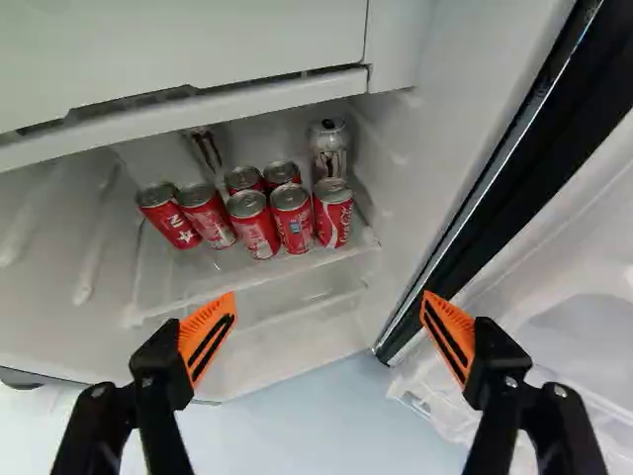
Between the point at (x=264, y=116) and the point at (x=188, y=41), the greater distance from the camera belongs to the point at (x=264, y=116).
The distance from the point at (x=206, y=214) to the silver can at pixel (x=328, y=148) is 19.9 centimetres.
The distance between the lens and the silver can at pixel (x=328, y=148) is 33.7 centimetres.
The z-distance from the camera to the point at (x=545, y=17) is 11.0 centimetres.
